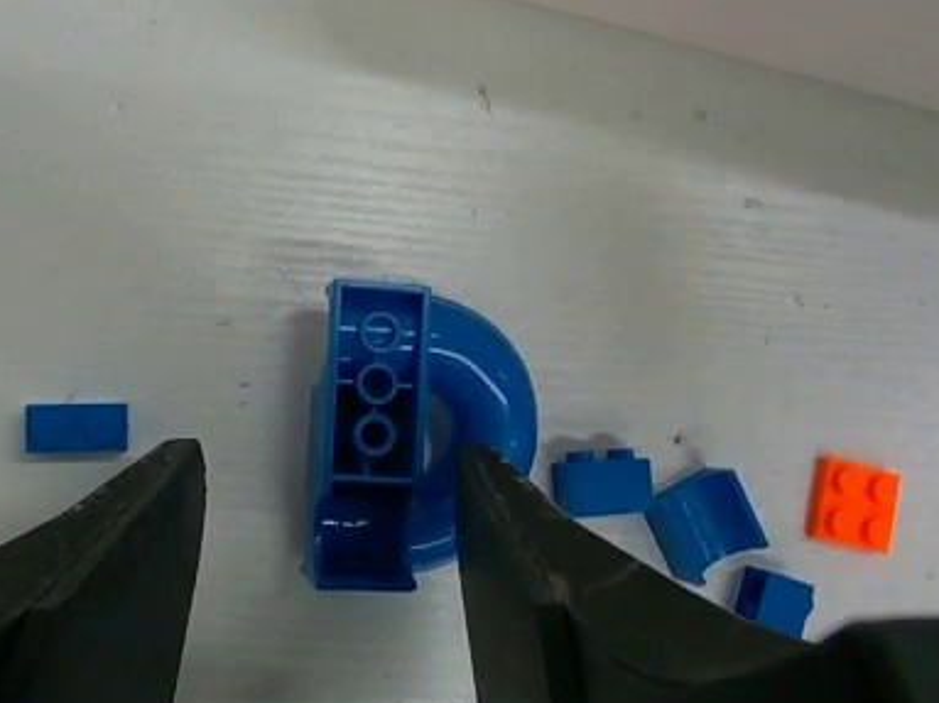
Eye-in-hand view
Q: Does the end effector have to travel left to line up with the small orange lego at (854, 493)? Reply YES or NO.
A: NO
